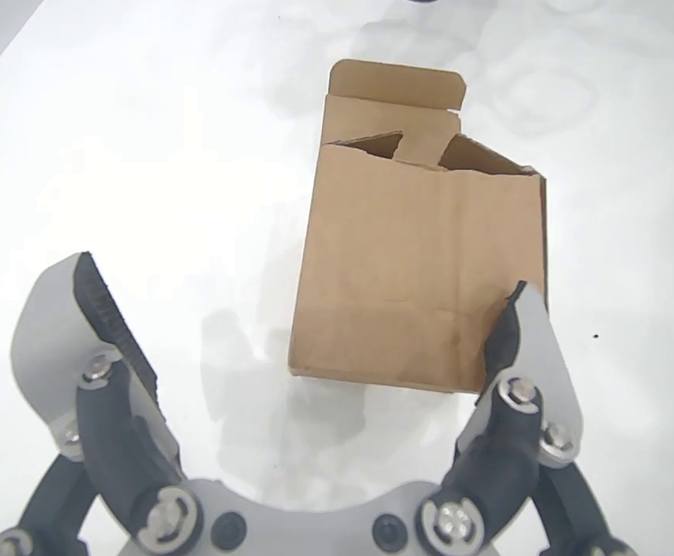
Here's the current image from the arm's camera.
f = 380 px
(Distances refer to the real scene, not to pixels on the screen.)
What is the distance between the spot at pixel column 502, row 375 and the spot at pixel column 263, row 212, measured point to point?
16.0 centimetres

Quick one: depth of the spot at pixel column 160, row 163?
22.0 centimetres

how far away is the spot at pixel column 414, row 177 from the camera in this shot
13.3 centimetres

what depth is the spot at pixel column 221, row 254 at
20.5 centimetres

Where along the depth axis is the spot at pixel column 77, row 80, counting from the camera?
23.5 centimetres

